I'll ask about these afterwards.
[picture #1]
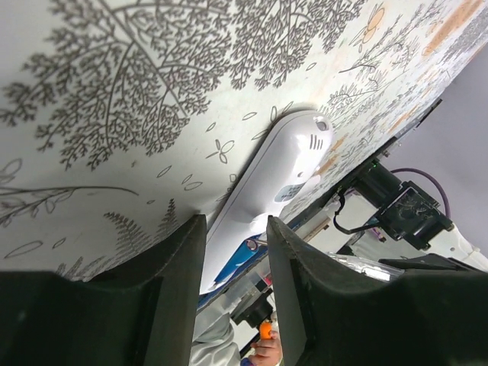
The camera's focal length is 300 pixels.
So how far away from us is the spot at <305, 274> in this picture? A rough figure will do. roughly 3 in
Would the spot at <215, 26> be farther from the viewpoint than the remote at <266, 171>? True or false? false
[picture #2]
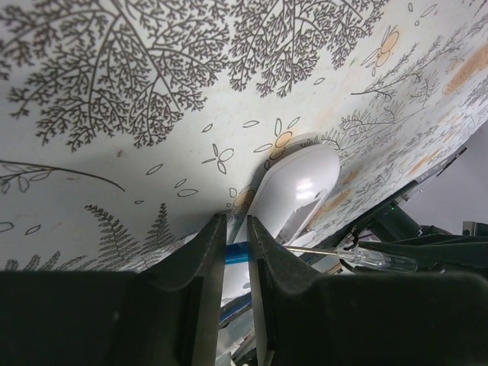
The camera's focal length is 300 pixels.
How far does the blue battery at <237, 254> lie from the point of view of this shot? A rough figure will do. roughly 6 in
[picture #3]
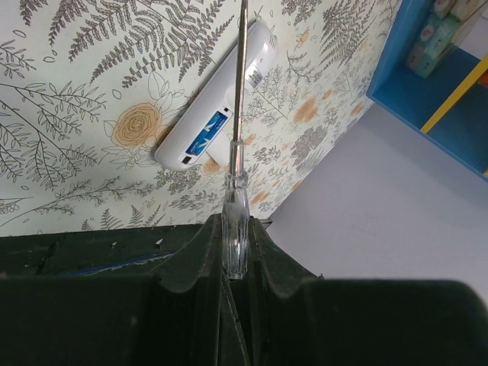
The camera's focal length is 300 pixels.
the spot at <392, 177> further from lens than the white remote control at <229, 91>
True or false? true
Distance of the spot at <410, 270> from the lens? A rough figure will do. roughly 29 in
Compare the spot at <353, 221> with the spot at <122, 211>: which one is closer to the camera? the spot at <122, 211>
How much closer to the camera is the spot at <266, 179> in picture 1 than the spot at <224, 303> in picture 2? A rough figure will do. 6 in
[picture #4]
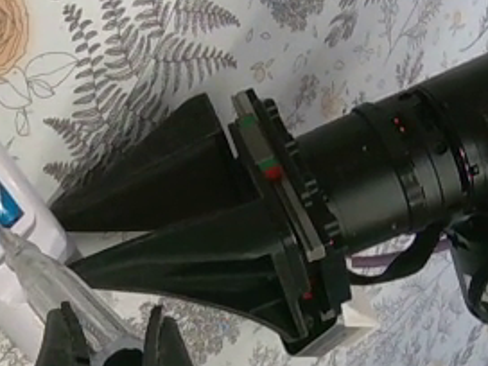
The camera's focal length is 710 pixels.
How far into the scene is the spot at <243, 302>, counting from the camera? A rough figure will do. roughly 12 in
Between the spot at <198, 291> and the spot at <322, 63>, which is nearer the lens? the spot at <198, 291>
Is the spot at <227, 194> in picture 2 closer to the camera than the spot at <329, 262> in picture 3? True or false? true
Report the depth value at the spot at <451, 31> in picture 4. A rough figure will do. roughly 20 in
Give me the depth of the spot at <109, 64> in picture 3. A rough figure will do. roughly 7 in
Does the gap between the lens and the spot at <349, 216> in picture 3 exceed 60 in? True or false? false
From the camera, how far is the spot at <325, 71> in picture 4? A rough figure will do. roughly 16 in
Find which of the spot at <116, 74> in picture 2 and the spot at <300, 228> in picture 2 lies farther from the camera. the spot at <300, 228> in picture 2
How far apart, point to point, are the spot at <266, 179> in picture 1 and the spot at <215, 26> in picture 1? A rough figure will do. roughly 3 in
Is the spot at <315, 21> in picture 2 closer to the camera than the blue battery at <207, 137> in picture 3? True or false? true
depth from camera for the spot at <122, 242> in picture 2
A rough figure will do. roughly 4 in
